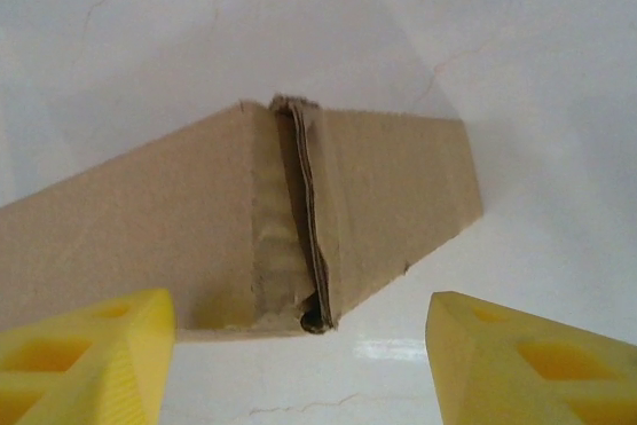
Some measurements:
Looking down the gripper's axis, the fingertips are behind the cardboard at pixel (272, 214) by 2.3 cm.
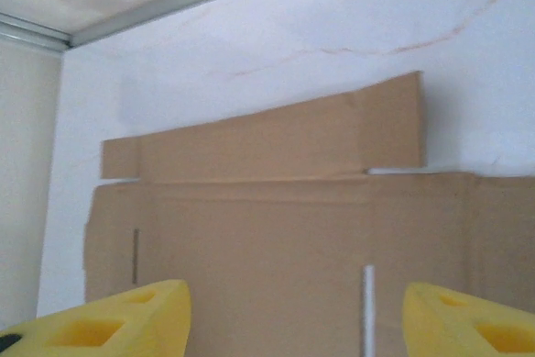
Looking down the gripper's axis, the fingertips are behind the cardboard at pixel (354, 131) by 13.0 cm.
